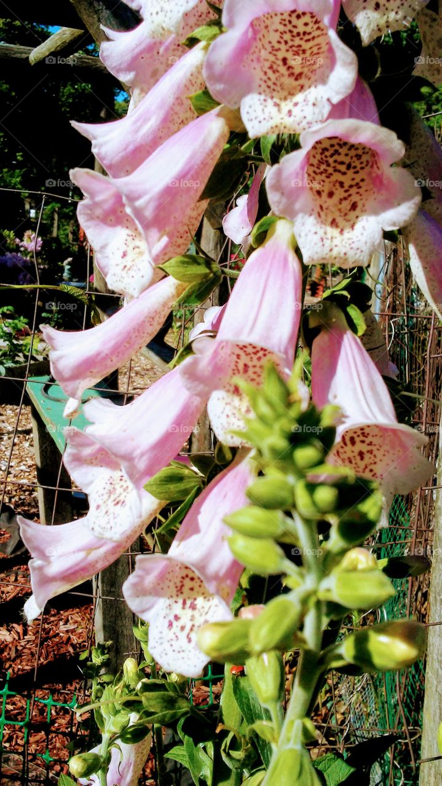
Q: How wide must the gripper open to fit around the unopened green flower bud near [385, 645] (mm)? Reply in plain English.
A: The estimated width of the unopened green flower bud near [385, 645] is 9 mm.
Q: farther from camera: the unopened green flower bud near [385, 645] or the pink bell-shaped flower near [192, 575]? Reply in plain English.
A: Comparing how far the unopened green flower bud near [385, 645] and the pink bell-shaped flower near [192, 575] are from the camera, the farther is the pink bell-shaped flower.
